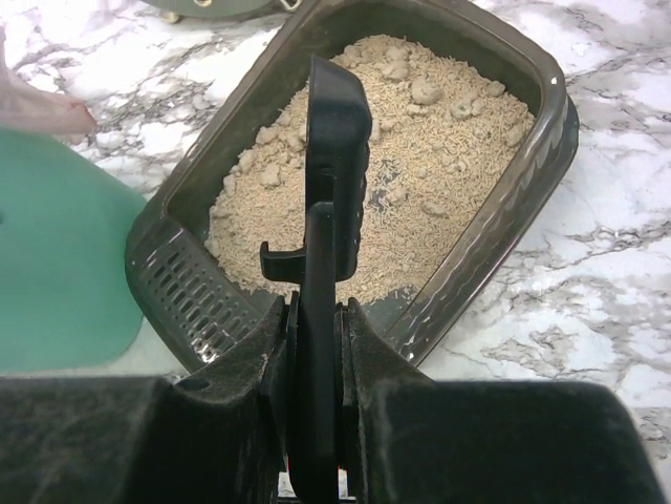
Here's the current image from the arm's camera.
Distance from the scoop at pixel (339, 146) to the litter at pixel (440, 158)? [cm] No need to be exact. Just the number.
23
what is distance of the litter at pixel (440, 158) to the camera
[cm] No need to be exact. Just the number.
37
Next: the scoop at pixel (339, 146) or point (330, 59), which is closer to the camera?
scoop at pixel (339, 146)
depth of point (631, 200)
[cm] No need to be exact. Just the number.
34
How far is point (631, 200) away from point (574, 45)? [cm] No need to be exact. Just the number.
16
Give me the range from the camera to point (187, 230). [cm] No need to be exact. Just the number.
35
